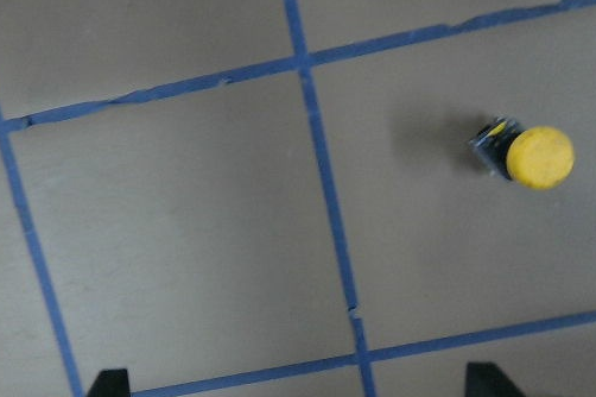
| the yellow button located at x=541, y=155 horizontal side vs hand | right |
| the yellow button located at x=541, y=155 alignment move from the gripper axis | right by 6.4 inches / up by 2.1 inches |
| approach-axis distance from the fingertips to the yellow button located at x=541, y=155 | 7.1 inches |
